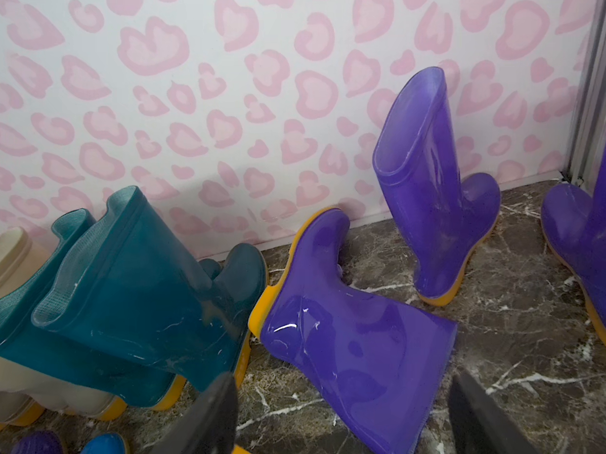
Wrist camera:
Question: From fingertips to the toppled purple rubber boot near column 357, row 340, what's the distance, in centimetres? Just the number.
Answer: 36.3

